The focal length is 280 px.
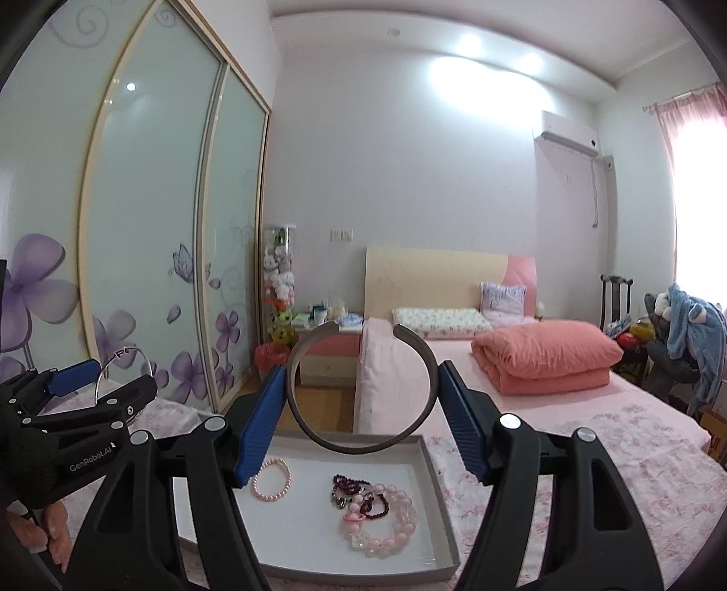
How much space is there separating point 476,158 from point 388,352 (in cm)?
175.4

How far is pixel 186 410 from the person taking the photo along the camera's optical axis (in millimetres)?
374

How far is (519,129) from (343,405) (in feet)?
9.008

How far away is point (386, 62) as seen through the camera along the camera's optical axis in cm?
190.4

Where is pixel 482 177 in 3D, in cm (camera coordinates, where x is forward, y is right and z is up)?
(204.7, 99.5, 98.3)

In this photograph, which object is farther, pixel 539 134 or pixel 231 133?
pixel 539 134

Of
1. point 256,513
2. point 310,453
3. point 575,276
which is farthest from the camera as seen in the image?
point 575,276

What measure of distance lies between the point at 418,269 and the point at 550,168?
5.479ft

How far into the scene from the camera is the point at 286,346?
199.9 centimetres

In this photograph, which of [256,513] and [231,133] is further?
[231,133]

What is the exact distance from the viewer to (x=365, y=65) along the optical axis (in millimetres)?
1914

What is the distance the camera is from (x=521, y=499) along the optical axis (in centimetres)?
4.3

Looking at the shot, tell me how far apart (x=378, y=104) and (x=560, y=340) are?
7.170 feet

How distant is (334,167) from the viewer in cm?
206.5

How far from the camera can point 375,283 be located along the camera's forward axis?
2115 mm

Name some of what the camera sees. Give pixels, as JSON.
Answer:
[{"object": "dark red bead bracelet", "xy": [350, 484]}, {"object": "dark open cuff bangle", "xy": [418, 350]}, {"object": "pink pearl bracelet", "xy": [271, 485]}, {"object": "pale pink bead bracelet", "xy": [386, 528]}]

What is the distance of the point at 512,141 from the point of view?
1985mm

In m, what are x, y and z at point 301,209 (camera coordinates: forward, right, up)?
(2.117, -0.488, 0.677)
